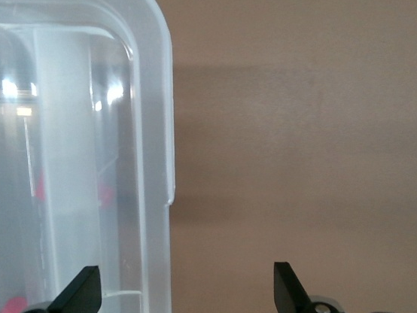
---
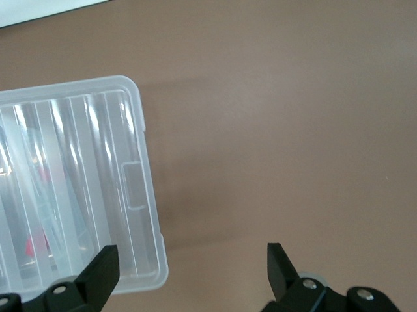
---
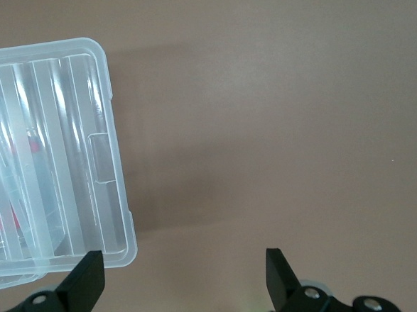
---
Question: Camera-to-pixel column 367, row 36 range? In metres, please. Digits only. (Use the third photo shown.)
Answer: 0.574

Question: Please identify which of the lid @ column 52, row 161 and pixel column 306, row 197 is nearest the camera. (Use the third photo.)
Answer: lid @ column 52, row 161

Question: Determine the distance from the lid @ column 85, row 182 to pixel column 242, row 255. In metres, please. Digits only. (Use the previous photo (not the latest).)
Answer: 0.415

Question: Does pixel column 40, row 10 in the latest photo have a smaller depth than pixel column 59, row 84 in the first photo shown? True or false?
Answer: false

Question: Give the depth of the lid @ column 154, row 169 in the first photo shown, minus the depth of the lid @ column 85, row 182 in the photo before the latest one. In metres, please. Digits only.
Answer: -0.162

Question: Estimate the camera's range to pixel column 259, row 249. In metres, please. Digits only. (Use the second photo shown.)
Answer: 0.640

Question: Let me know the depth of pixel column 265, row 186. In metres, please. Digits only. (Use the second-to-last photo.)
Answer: 0.625

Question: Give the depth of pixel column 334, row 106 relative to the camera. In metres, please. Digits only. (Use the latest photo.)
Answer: 0.599

